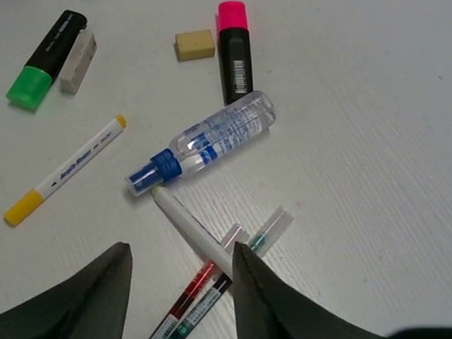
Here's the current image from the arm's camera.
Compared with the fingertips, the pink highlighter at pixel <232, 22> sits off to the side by 3.4 centimetres right.
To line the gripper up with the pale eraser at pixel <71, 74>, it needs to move 10.2 centimetres left.
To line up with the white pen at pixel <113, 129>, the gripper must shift left.
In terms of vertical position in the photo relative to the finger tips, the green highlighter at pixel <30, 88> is further up.
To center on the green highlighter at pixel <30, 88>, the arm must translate left.
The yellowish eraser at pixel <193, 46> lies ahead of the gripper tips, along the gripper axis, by 26.9 centimetres.
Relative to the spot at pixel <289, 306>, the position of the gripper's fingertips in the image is higher.
